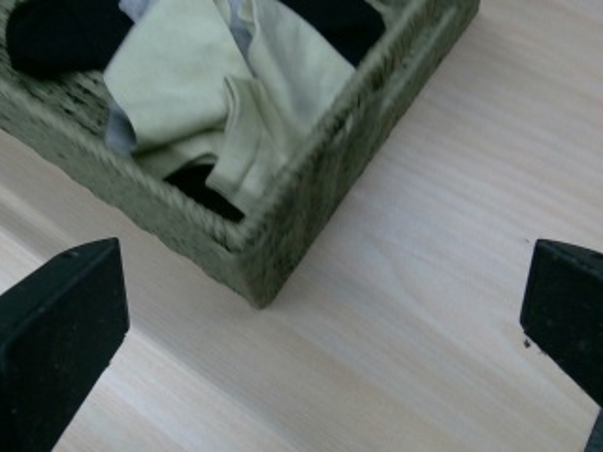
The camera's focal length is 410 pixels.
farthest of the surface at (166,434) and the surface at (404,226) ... the surface at (404,226)
